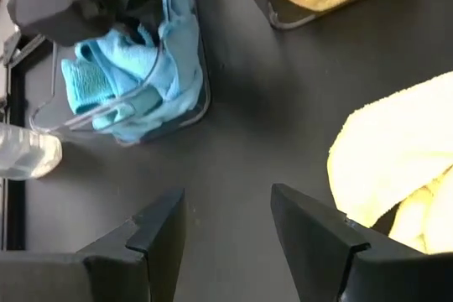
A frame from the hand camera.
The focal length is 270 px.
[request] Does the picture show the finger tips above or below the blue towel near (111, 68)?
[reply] Below.
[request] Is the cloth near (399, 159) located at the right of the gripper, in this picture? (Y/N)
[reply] Y.
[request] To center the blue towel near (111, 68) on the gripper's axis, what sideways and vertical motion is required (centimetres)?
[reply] Left 10.1 centimetres and up 4.4 centimetres.
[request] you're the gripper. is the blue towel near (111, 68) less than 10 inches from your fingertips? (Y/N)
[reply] Y.
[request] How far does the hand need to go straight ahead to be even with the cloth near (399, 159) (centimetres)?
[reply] 7.6 centimetres.
